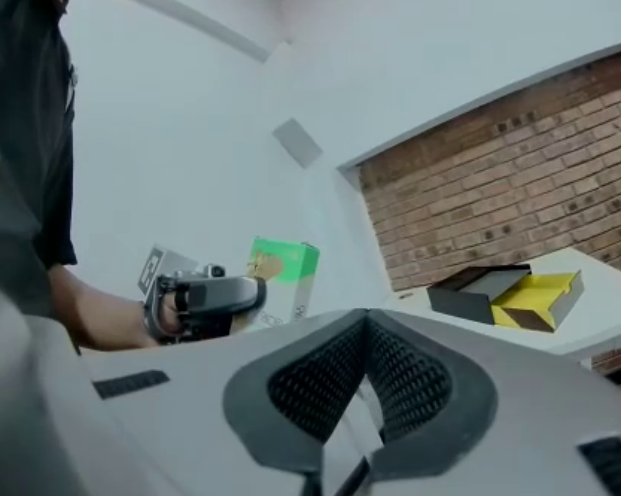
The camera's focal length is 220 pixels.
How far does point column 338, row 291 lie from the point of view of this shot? About 0.996 metres from the camera.
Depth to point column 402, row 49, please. Close to 0.696 metres.
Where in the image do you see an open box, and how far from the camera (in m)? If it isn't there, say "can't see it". column 513, row 295, 0.462 metres
